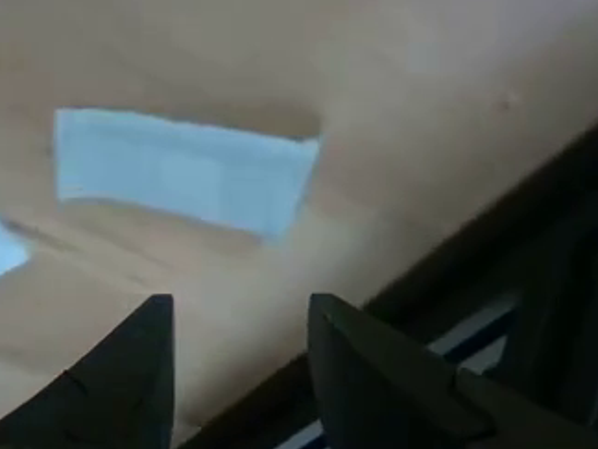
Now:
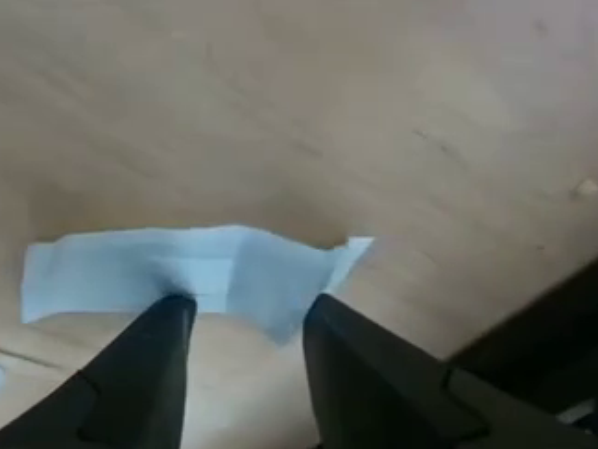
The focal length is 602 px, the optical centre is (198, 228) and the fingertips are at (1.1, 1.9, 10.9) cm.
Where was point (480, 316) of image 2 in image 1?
[435, 225]
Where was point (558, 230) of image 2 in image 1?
[491, 137]
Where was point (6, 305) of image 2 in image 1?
[44, 183]
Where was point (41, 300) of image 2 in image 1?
[70, 179]
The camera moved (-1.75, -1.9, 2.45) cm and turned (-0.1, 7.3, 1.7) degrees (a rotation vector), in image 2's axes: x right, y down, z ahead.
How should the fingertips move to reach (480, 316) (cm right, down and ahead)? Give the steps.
Match in image 1: (435, 225)
Lens distortion: small
With the camera's turn undone = (435, 225) rotated by (0.1, -7.3, -1.7) degrees = (350, 218)
Disparity in x = 350 - 480 = -130 px
Pixels from centre = 350 - 198 = 152 px
Depth = (focal length · move right - pixels from centre · move ahead) / disparity = (602 · (-1.75) - 152 · 2.45) / (-130) = (-1053.5 - 372.4) / (-130) = -1425.9 / (-130) = 11.0 cm
Right of the camera = (x - centre x) · depth / focal length = (480 - 198) · 11.0 / 602 = 5.2 cm
Down from the camera = (y - centre y) · depth / focal length = (316 - 228) · 11.0 / 602 = 1.6 cm
From the fingertips = (right, down, depth) - fingertips = (5.2, 1.6, 11.0) - (1.1, 1.9, 10.9) = (4.1, -0.3, 0.1) cm
Between the fingers? maybe
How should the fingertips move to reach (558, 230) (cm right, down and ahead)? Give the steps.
Match in image 1: (491, 137)
Lens distortion: small
With the camera's turn undone = (491, 137) rotated by (0.1, -7.3, -1.7) degrees = (399, 133)
Disparity in x = 399 - 558 = -159 px
Pixels from centre = 399 - 198 = 201 px
Depth = (focal length · move right - pixels from centre · move ahead) / disparity = (602 · (-1.75) - 201 · 2.45) / (-159) = (-1053.5 - 492.45) / (-159) = -1545.95 / (-159) = 9.7 cm
Right of the camera = (x - centre x) · depth / focal length = (558 - 198) · 9.7 / 602 = 5.8 cm
Down from the camera = (y - centre y) · depth / focal length = (230 - 228) · 9.7 / 602 = 0.0 cm
From the fingertips = (right, down, depth) - fingertips = (5.8, 0.0, 9.7) - (1.1, 1.9, 10.9) = (4.7, -1.9, -1.2) cm
Between the fingers? no
